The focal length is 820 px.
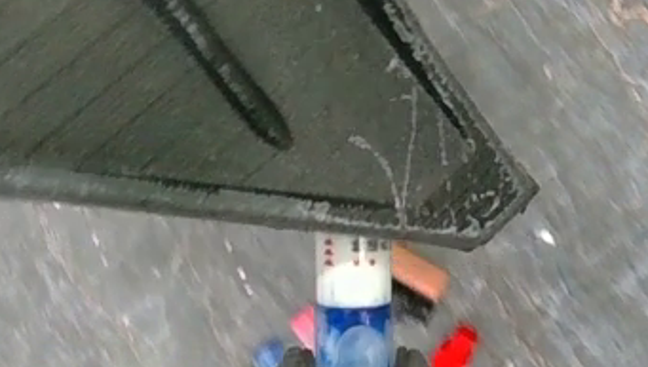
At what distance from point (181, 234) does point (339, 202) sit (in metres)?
0.259

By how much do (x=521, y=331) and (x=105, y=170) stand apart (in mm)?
234

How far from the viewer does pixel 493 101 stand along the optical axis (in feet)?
0.961

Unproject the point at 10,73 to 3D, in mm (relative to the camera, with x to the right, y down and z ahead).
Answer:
(-37, -13, 101)

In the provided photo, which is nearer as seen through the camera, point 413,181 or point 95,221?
point 413,181

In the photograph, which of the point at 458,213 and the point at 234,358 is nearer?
the point at 458,213

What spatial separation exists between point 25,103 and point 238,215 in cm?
2.9

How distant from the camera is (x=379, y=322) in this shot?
123 mm

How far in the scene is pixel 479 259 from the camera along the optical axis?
1.011 feet

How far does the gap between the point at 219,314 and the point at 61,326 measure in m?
0.095

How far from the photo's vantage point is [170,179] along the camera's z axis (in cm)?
10.7

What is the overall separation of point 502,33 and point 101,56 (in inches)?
8.11

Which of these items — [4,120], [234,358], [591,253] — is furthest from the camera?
[234,358]

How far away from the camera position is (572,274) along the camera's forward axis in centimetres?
29.4

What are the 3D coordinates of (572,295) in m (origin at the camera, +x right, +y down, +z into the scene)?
(0.092, 0.041, 0.295)

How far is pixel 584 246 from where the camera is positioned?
29.0cm

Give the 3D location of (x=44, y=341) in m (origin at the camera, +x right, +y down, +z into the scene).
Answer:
(-0.141, 0.080, 0.417)

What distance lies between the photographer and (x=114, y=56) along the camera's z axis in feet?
0.343

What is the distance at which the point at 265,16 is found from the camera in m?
0.109

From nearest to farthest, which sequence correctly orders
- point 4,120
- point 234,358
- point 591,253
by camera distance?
1. point 4,120
2. point 591,253
3. point 234,358

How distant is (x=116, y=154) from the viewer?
0.345 ft

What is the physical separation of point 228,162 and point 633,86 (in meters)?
0.201
